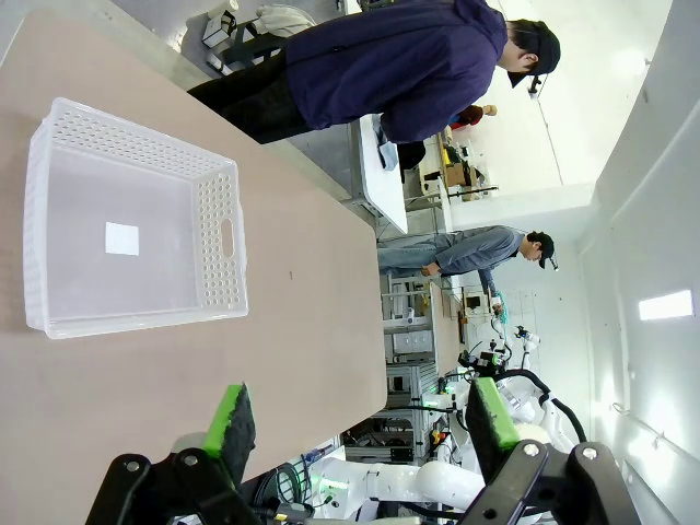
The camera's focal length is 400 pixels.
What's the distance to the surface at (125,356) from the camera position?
Roughly 38.6 cm
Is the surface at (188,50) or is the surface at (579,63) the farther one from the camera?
The surface at (579,63)
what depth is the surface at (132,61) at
Roughly 42.4 cm
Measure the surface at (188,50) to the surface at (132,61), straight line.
Roughly 160.5 cm
